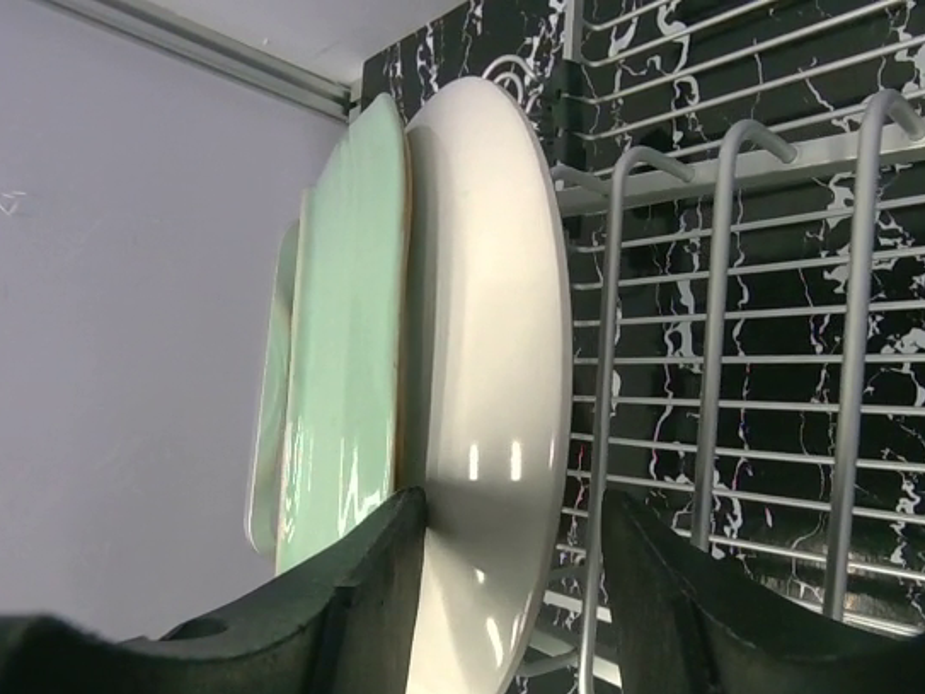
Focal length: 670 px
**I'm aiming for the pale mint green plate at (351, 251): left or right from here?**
left

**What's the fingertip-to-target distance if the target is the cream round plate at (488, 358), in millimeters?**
33

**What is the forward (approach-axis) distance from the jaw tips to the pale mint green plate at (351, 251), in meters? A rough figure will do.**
0.06

